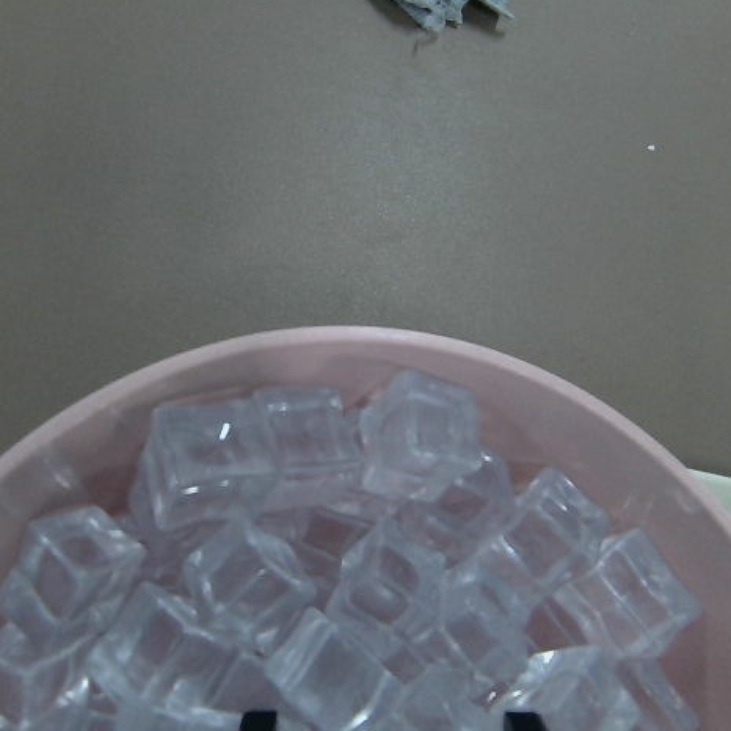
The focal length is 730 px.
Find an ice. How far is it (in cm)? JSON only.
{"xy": [418, 429], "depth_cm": 16.6}
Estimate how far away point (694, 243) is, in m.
0.304
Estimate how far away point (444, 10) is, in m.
0.311
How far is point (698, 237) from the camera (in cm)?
30.5
